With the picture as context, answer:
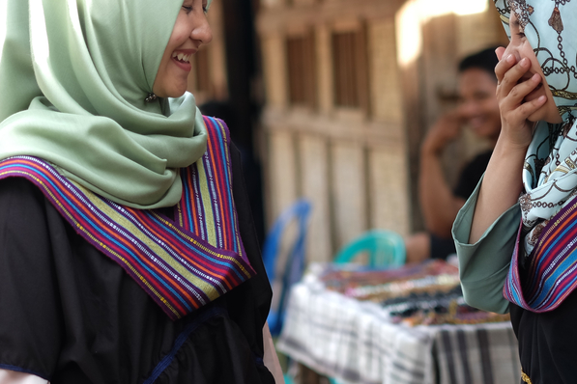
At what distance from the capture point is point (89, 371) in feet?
4.85

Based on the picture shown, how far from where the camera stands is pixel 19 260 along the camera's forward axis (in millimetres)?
1467

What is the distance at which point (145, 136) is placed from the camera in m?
1.66

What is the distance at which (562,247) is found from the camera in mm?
1575

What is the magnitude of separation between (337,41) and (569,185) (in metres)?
4.03

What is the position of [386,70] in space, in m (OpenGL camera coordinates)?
(0.50, 0.62, -4.82)

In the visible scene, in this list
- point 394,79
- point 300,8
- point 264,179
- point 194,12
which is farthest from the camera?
point 264,179

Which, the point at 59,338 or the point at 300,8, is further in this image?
the point at 300,8

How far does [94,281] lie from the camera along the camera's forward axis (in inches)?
60.9

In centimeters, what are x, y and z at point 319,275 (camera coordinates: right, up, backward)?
(13, -35, -391)

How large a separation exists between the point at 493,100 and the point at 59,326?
8.97 ft

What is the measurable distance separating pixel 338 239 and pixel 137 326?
13.7 feet

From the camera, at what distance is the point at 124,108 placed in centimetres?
159

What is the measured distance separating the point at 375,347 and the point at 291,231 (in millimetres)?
3151

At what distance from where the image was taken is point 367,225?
522cm

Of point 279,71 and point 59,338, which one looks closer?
point 59,338

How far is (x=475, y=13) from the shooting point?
4.50 m

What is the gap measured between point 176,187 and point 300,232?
3.85 meters

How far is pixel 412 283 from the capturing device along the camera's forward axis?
365 centimetres

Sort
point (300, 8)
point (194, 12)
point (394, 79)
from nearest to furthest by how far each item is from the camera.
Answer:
point (194, 12)
point (394, 79)
point (300, 8)

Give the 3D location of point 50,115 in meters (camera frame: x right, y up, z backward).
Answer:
(-0.40, 0.13, -1.57)

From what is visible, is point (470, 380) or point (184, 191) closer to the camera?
point (184, 191)

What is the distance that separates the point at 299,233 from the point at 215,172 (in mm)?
3730
